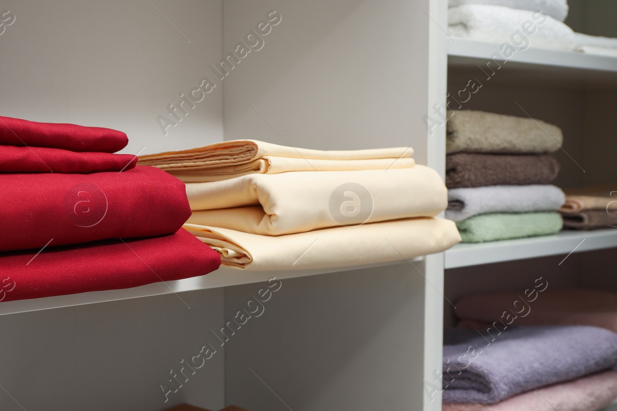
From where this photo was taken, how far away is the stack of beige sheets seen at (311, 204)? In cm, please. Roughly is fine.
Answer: 161
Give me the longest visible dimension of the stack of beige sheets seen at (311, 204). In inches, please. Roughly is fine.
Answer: 13
